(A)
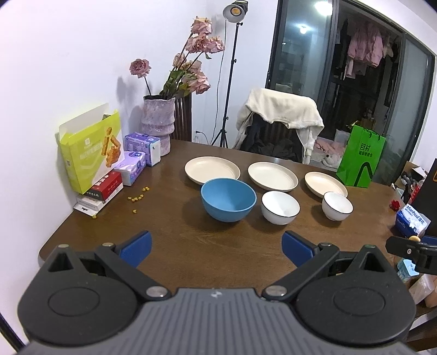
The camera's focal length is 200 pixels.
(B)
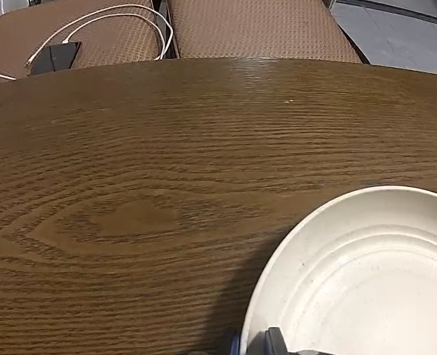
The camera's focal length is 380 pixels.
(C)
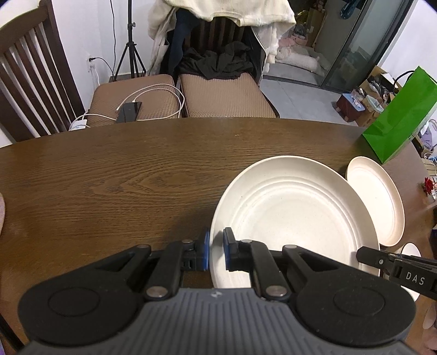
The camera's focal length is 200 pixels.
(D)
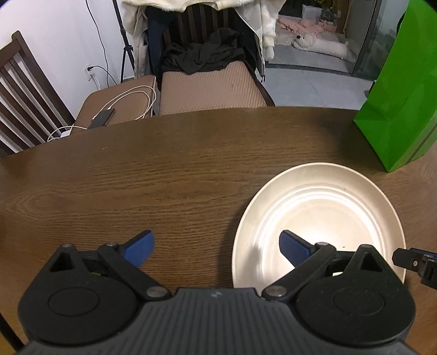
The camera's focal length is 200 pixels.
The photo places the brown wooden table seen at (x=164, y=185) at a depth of 0.234 m.
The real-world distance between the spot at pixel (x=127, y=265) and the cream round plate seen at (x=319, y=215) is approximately 0.197 m.
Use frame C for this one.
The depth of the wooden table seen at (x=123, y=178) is 0.276 m.
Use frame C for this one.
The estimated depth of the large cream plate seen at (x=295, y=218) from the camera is 0.206 m.
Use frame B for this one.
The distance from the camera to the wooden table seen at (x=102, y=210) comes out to 0.202 m.
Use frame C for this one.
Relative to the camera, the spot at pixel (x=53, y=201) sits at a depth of 0.233 m.
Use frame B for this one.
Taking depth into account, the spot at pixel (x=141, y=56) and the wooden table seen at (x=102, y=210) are 0.517 m apart.
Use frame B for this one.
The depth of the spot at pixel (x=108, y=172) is 0.216 m.
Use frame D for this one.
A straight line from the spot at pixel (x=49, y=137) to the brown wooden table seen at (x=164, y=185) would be 0.792 m long.
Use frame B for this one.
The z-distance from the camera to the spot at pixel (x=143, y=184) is 0.214 m.
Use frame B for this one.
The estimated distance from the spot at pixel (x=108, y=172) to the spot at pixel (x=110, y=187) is 0.010 m.
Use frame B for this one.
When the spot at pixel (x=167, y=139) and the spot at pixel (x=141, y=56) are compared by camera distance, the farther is the spot at pixel (x=141, y=56).
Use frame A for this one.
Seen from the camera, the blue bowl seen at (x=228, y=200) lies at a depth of 0.625 m.
